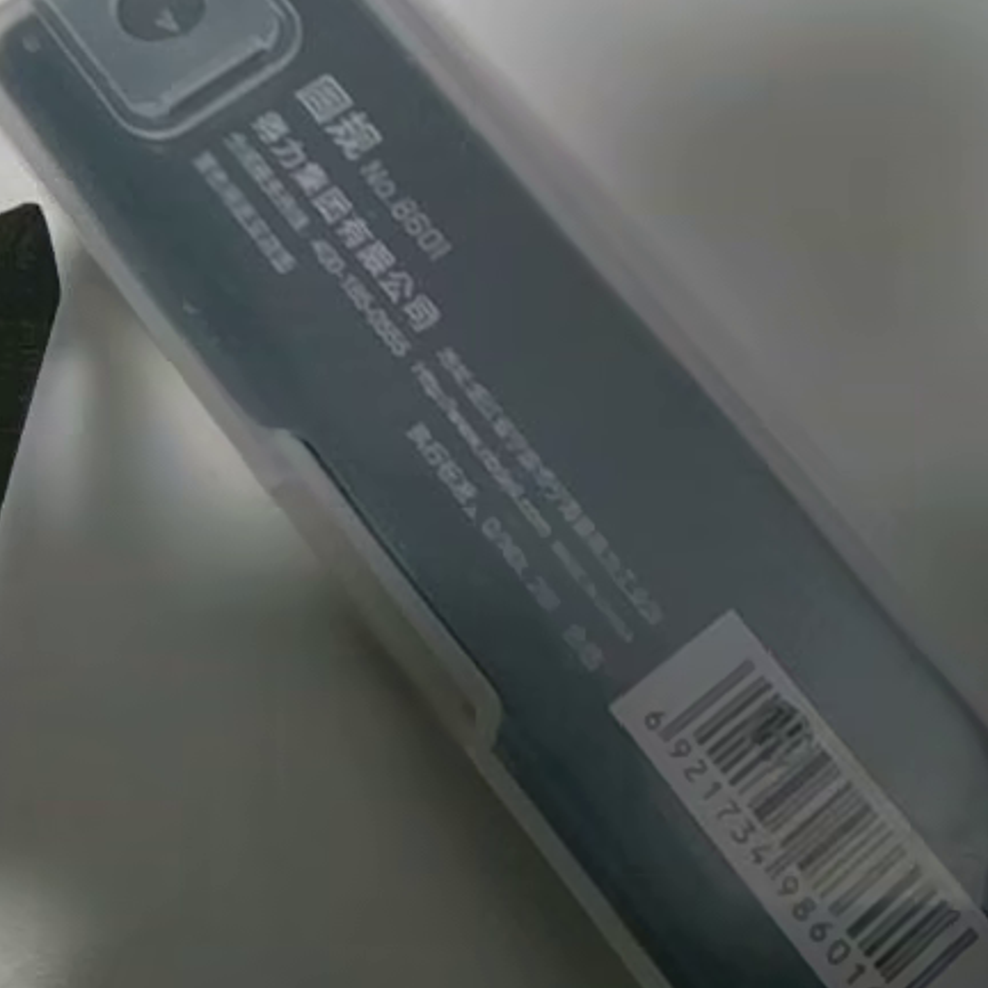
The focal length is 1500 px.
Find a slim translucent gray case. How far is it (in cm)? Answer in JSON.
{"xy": [877, 927], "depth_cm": 10.5}
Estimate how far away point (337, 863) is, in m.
0.132
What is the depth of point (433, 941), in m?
0.130
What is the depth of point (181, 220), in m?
0.126
